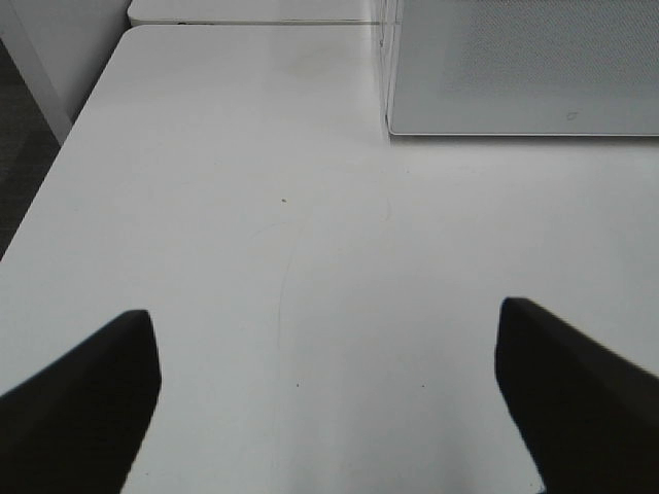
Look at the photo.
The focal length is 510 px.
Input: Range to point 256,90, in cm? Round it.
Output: 61 cm
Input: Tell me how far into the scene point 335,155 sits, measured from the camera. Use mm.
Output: 534 mm
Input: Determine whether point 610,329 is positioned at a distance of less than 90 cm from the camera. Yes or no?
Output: Yes
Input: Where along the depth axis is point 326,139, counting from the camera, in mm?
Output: 551 mm
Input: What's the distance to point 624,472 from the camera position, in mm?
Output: 75 mm
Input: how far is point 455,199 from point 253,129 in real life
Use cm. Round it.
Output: 23 cm
